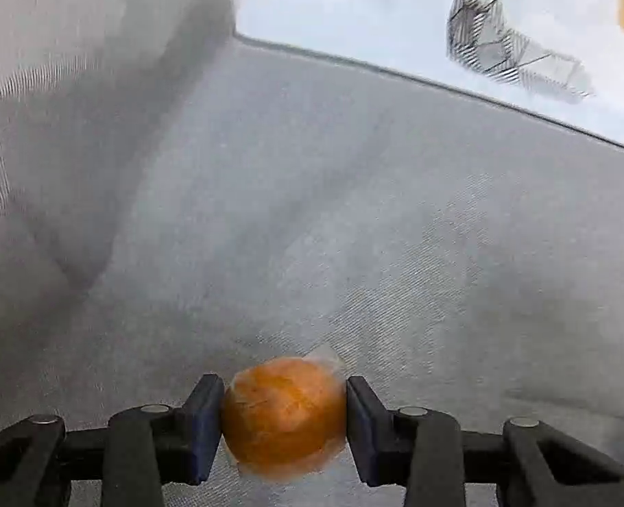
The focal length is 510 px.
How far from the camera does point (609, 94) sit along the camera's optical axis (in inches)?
13.81

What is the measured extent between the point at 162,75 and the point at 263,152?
75 mm

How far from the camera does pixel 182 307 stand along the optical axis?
0.238 m

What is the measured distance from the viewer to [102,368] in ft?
0.711

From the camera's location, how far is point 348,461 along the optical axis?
0.208m

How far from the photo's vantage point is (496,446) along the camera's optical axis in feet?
0.309

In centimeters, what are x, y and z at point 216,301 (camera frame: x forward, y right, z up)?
(24.1, -4.6, -2.3)

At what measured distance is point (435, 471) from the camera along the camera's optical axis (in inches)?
3.10

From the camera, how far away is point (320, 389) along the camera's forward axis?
133 millimetres

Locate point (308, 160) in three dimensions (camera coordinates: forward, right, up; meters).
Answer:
(0.288, -0.002, 0.053)

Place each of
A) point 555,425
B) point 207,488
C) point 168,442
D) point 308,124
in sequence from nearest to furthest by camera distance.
1. point 168,442
2. point 207,488
3. point 555,425
4. point 308,124

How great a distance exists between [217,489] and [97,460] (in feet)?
0.404

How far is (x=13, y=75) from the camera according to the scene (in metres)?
0.143

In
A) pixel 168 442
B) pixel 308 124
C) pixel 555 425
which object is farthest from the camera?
pixel 308 124

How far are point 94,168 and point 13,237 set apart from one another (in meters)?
0.060

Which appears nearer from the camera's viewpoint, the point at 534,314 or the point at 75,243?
the point at 75,243

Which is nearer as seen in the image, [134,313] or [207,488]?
[207,488]

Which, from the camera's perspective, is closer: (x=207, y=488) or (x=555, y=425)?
(x=207, y=488)

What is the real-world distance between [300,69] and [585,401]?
264 millimetres

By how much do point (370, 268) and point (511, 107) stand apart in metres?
0.178

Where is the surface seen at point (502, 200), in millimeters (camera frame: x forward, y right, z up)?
(289, 113, 32)

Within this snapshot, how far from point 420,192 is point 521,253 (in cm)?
6.8

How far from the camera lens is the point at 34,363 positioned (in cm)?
20.1
